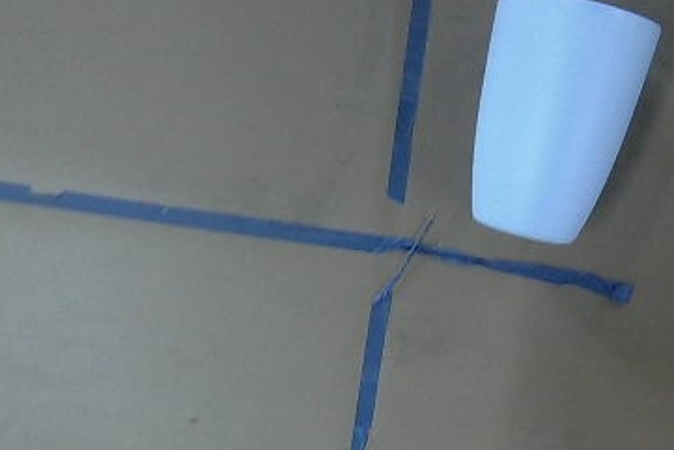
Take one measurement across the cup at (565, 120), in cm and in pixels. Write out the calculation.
Actual size: about 7.0 cm
Edges: (481, 99), (624, 135)
Apparent size = sqrt((624 - 481)^2 + (135 - 99)^2) = 147 px
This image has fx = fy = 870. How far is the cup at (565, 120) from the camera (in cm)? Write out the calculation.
Depth = focal length * actual size / apparent size = 870 * 7.0 / 147 = 41.4 cm
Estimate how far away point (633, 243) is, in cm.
47.2
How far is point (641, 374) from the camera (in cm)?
48.4
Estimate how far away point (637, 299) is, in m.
0.48
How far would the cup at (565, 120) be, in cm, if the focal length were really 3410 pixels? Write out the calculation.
Depth = focal length * actual size / apparent size = 3410 * 7.0 / 147 = 162.4 cm
